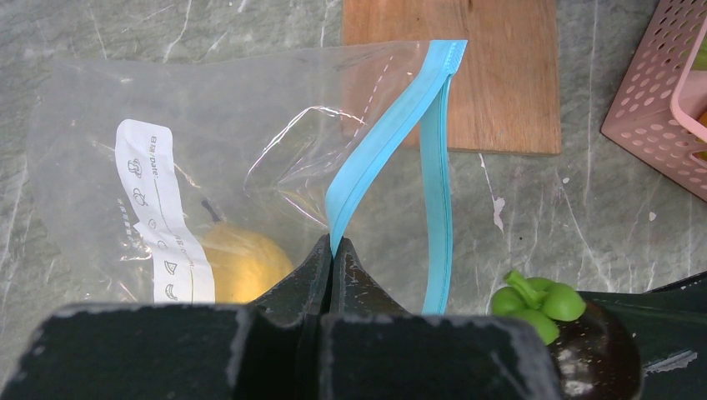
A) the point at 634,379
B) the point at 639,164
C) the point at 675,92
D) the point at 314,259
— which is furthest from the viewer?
the point at 639,164

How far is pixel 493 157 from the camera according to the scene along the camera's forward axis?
35.7cm

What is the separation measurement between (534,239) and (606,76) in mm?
200

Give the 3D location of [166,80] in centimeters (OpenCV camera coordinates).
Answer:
(-16.5, -10.8, 31.6)

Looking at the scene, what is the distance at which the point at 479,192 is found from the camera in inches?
13.84

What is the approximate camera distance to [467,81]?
346mm

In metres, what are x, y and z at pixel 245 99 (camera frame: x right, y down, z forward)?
(-0.097, -0.093, 0.325)

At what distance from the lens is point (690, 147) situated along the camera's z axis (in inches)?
12.59

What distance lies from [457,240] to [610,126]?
19.9 cm

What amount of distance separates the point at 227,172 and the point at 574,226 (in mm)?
343

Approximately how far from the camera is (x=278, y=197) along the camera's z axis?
1.051ft

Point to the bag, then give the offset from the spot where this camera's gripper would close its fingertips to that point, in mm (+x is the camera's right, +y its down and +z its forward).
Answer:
(208, 142), offset (-121, -71, 168)

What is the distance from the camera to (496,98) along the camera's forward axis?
349mm

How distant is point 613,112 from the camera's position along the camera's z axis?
1.206 feet

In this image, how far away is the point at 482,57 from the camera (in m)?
0.351

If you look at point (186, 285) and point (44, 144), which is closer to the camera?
point (186, 285)

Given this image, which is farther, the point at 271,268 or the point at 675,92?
the point at 675,92

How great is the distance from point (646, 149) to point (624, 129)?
0.112ft

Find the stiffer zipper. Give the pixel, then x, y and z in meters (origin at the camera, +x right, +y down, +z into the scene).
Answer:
(392, 142), at (0.014, -0.022, 0.130)
